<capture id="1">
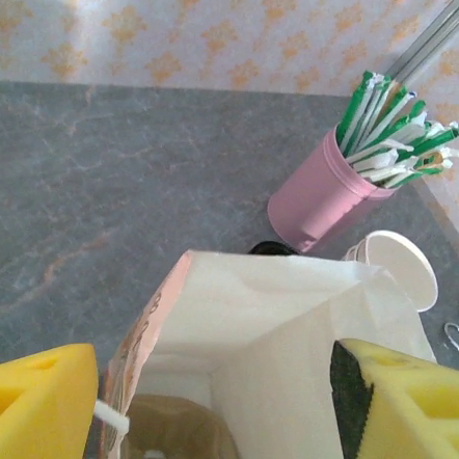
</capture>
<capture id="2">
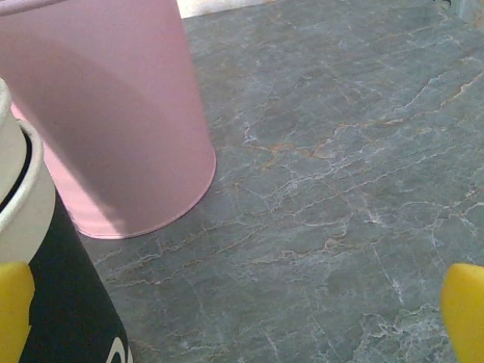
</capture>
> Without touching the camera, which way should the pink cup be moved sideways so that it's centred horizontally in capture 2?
right
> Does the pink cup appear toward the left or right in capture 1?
right
